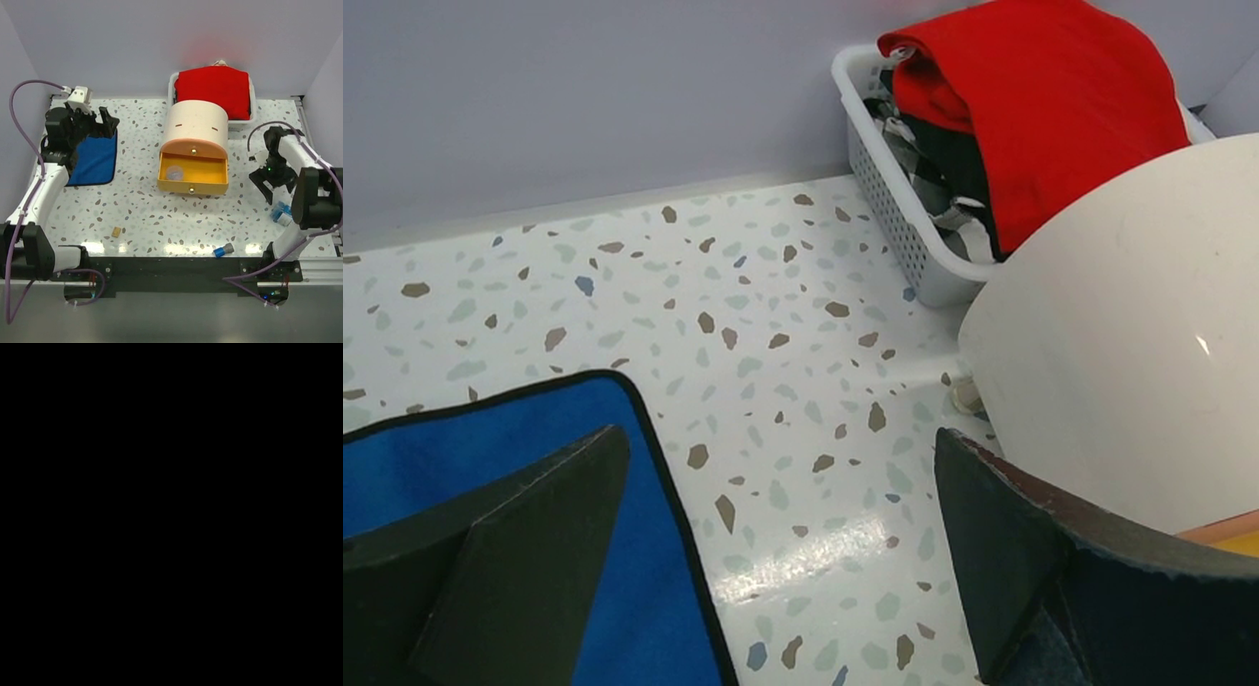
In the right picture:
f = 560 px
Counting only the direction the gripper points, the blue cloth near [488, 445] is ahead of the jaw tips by 12.0 centimeters.
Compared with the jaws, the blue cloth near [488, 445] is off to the left.
